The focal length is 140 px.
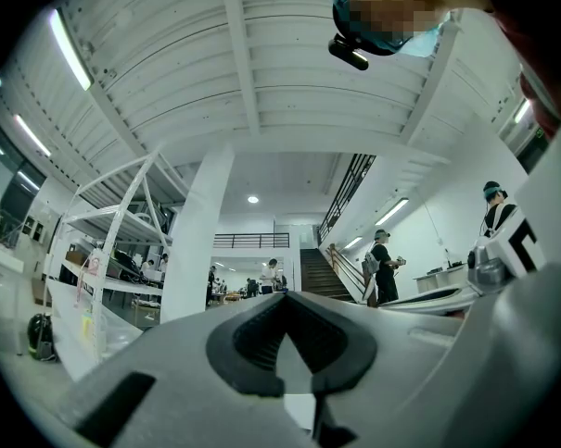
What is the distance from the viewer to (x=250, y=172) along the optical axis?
5687 millimetres

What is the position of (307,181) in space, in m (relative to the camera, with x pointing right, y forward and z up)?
(1.248, 6.312, 1.963)

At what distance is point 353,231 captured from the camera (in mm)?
4387

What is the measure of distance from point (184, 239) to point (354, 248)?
5.768m

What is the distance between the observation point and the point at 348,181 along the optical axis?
3712 mm

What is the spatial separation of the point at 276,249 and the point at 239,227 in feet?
7.317

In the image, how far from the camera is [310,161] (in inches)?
208.23

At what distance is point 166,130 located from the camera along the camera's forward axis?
1.426 metres

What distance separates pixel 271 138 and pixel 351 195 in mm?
2921

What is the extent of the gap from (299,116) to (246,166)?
4360 mm

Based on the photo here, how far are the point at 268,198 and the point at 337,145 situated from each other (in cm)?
572.3

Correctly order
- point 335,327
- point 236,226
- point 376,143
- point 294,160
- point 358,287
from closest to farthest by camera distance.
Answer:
1. point 335,327
2. point 376,143
3. point 358,287
4. point 294,160
5. point 236,226

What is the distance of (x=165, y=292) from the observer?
737 mm

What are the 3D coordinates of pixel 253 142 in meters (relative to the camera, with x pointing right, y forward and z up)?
(-0.321, 1.534, 0.988)

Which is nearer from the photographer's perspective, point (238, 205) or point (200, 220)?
point (200, 220)

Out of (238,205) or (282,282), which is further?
(238,205)

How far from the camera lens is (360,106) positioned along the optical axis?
1.251 m

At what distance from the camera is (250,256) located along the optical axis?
19.291ft

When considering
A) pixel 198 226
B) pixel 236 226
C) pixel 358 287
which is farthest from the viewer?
pixel 236 226

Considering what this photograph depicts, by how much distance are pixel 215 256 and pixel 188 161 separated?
16.473 feet

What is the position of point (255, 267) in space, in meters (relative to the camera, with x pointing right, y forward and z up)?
(-1.178, 6.380, -2.037)

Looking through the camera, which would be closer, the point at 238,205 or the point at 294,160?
the point at 294,160

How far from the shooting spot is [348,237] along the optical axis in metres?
4.832
